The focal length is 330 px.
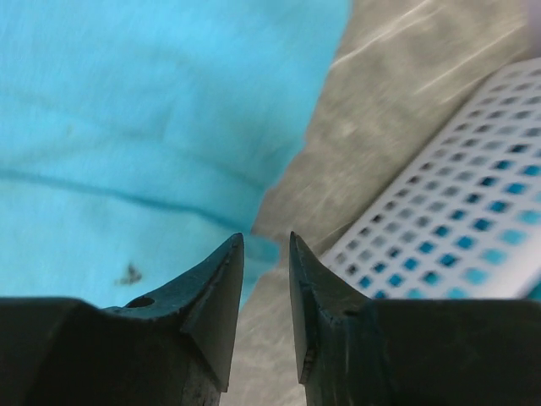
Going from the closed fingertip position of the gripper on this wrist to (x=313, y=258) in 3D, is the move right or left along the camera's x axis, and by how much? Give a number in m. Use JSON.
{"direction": "right", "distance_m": 0.018}

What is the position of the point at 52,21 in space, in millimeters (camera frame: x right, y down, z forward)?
(-75, -60, 110)

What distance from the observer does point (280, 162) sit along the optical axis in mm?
167

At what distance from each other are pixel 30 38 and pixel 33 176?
0.162 feet

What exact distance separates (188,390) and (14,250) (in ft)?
0.372

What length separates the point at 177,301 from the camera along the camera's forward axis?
0.076 metres

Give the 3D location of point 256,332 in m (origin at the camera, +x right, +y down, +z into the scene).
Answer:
(-0.014, 0.089, 0.225)

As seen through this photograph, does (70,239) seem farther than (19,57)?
Yes

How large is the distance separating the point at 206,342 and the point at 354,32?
15.3cm

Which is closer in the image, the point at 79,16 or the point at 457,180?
the point at 79,16

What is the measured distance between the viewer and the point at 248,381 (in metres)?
0.245

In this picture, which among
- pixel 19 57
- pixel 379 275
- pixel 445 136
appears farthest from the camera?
pixel 445 136

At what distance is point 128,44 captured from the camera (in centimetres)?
12.1

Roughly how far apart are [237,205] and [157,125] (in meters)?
0.057

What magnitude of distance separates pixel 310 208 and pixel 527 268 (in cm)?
11.1

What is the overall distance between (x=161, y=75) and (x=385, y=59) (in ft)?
0.380

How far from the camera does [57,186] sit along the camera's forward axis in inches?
5.23

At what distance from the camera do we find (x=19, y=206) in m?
0.130

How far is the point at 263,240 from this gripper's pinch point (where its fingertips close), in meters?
0.043

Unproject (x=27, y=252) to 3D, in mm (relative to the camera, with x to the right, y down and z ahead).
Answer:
(-106, 22, 139)

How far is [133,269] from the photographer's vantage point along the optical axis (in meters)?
0.164

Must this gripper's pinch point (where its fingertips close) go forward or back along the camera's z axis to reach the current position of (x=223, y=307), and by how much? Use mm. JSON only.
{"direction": "back", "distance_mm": 51}

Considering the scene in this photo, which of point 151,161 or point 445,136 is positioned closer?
point 151,161

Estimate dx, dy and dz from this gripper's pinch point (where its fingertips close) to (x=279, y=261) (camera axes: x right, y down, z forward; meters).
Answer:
(0.007, 0.019, 0.057)

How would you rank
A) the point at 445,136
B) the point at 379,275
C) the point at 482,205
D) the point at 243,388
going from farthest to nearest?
the point at 243,388, the point at 445,136, the point at 379,275, the point at 482,205

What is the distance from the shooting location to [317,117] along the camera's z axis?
0.173 meters

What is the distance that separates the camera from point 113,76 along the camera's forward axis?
0.406 feet
